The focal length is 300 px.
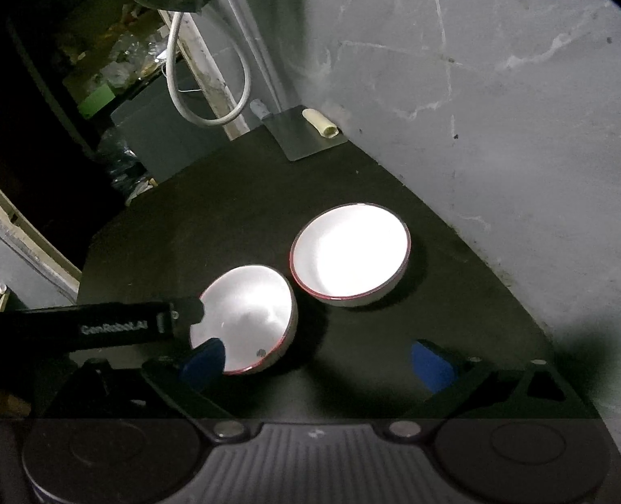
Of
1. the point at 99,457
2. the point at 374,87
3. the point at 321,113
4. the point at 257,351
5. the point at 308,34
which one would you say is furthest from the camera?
the point at 321,113

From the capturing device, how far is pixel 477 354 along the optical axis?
0.160 m

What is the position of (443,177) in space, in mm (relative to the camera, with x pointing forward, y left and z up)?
(204, -99, 57)

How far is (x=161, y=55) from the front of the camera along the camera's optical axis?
0.864m

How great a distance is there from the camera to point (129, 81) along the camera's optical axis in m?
1.272

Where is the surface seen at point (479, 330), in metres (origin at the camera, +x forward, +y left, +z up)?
(0.168, -0.110, -0.050)

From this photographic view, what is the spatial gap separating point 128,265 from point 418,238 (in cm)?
35.2

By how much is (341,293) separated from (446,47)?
16.6 cm

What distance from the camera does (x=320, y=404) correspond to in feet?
0.571

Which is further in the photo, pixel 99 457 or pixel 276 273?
pixel 276 273

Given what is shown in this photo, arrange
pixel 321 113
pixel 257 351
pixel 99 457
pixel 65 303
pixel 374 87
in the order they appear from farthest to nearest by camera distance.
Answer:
pixel 65 303
pixel 321 113
pixel 374 87
pixel 257 351
pixel 99 457

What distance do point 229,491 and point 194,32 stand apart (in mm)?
739

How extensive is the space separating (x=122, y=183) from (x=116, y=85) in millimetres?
606

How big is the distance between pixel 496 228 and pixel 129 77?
1871 millimetres

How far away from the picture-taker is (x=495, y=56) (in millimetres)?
97

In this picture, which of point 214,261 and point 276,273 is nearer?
point 276,273

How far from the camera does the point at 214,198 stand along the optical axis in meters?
0.367

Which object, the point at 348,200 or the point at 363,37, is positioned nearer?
the point at 363,37

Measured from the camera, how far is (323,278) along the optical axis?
0.685 ft

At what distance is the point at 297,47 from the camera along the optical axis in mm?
324

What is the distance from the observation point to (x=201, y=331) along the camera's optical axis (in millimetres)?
208

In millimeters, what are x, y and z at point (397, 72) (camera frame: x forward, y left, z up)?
(181, -61, 130)

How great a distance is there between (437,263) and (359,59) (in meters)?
0.182
